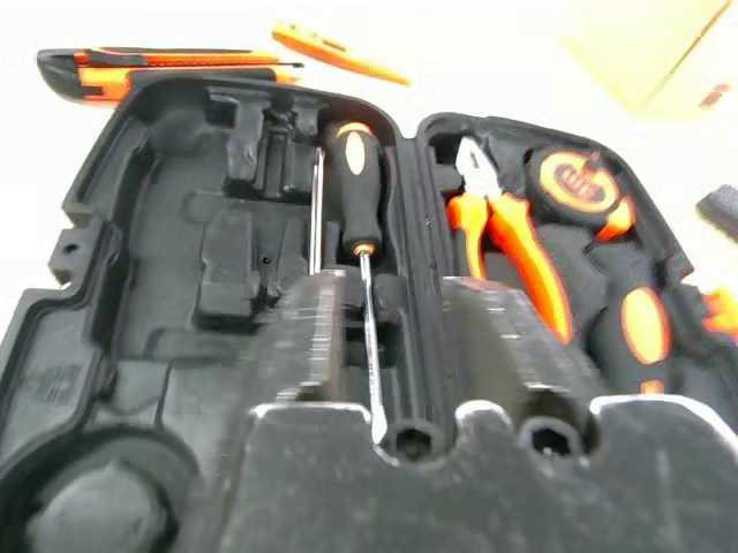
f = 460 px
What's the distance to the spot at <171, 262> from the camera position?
It's roughly 20.0 centimeters from the lens.
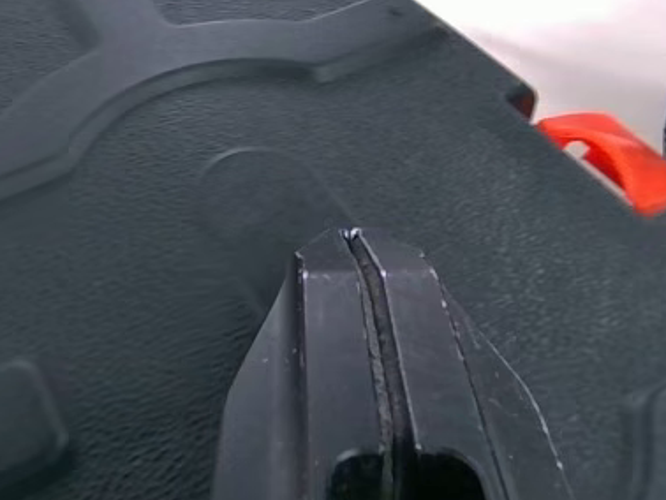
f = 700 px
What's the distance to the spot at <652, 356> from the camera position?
It's roughly 10.8 centimeters from the lens.
